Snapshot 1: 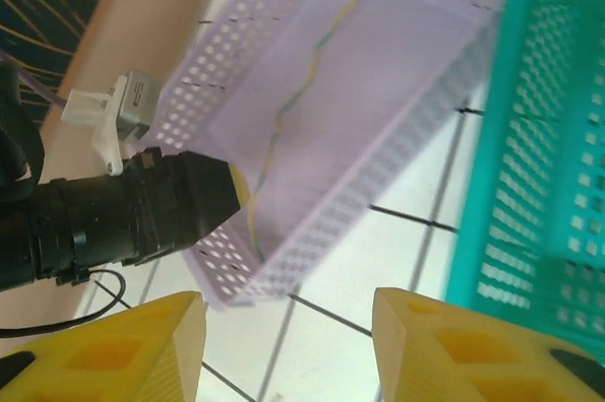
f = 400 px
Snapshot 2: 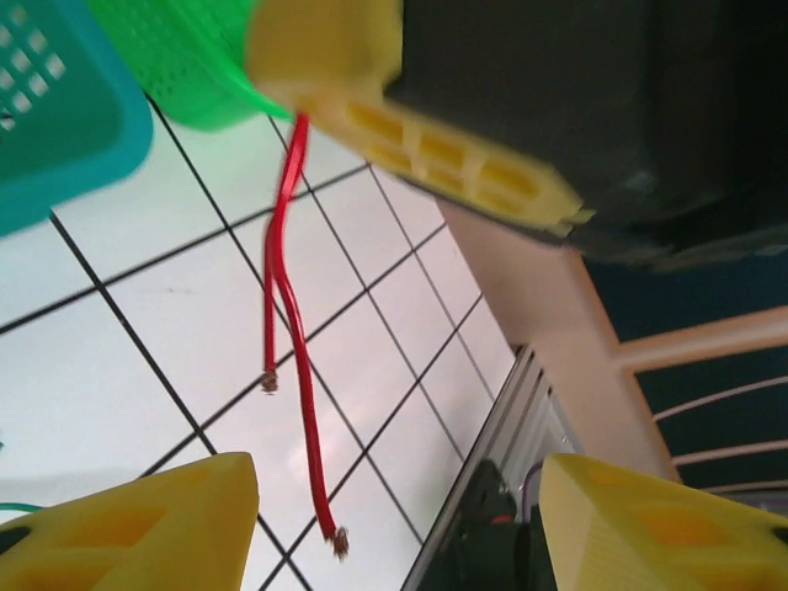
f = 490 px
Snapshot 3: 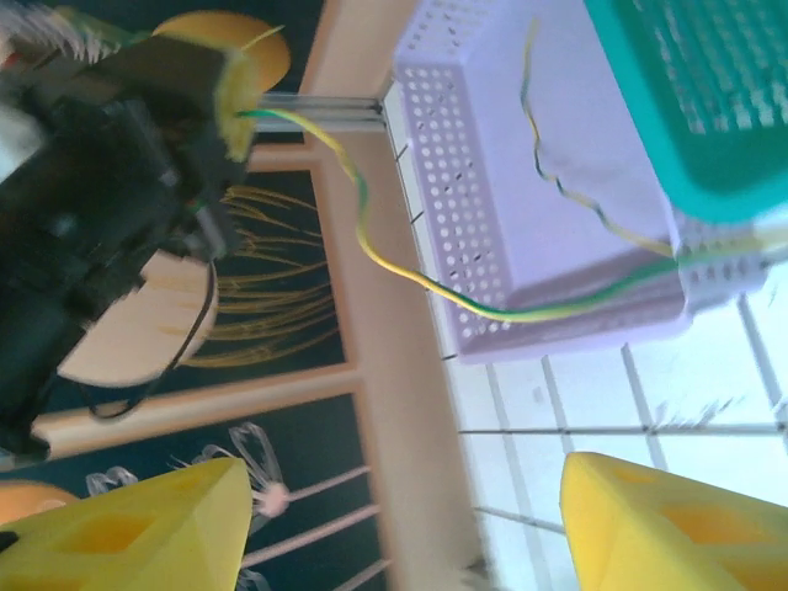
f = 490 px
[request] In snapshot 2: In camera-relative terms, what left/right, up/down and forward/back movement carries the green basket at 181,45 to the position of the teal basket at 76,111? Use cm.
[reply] Left by 1.8 cm, down by 5.8 cm and back by 5.9 cm
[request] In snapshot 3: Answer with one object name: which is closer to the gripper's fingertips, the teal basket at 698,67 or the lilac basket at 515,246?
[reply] The teal basket
